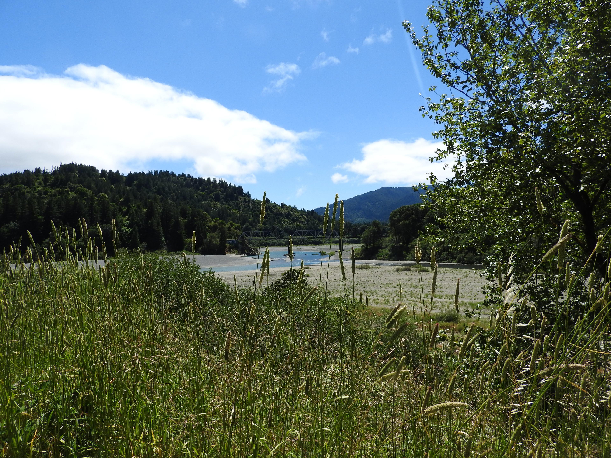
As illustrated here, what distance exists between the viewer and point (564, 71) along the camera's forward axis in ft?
14.2

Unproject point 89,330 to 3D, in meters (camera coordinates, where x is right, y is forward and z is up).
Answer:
(-1.92, 2.71, -0.90)

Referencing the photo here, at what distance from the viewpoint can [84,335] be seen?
2.52m

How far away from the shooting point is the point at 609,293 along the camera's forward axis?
142cm

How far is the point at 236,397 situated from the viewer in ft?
6.08

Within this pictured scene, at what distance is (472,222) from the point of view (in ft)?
18.6

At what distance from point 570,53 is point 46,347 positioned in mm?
7302

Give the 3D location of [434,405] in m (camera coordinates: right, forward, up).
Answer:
(0.50, 1.20, -0.69)

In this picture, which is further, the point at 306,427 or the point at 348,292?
the point at 348,292

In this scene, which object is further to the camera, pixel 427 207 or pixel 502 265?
pixel 427 207

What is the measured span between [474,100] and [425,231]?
123 inches

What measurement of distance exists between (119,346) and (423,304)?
2751mm

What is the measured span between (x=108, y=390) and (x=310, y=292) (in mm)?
1721

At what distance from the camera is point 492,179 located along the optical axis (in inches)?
216

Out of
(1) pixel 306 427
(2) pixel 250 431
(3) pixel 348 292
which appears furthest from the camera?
(3) pixel 348 292

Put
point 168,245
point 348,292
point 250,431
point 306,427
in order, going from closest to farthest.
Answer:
point 250,431 → point 306,427 → point 348,292 → point 168,245

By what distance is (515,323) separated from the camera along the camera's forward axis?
2.08 m

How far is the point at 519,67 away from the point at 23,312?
778cm

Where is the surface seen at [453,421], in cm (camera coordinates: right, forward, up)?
(120, 249, -157)

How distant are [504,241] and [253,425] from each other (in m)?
5.01

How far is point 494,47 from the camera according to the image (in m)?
6.16

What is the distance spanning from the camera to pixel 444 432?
2199 mm

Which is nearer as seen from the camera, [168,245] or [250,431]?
[250,431]
